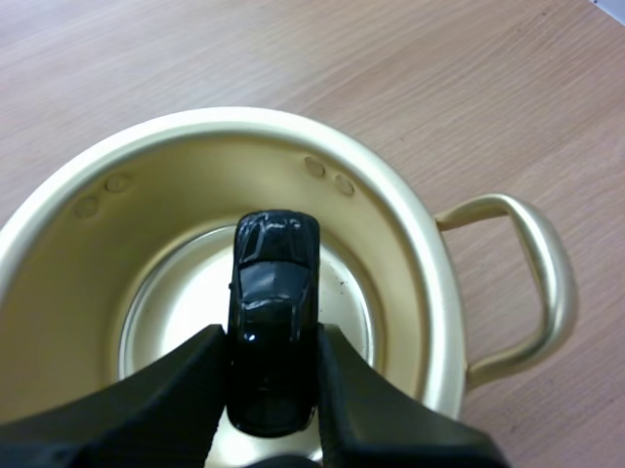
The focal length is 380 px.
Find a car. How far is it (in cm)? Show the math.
Position in the image: (273, 323)
Endpoints: (270, 437), (275, 211)
Apparent size = sqrt((275 - 270)^2 + (437 - 211)^2) = 226 px
Physical size ≈ 6.7 cm
Distance from the camera = focal length * physical size / apparent size = 380 * 6.7 / 226 = 11.3 cm
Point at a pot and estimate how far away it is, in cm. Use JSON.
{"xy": [399, 253], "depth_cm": 12.7}
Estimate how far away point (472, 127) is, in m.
0.227
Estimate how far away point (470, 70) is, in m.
0.244
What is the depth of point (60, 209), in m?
0.139
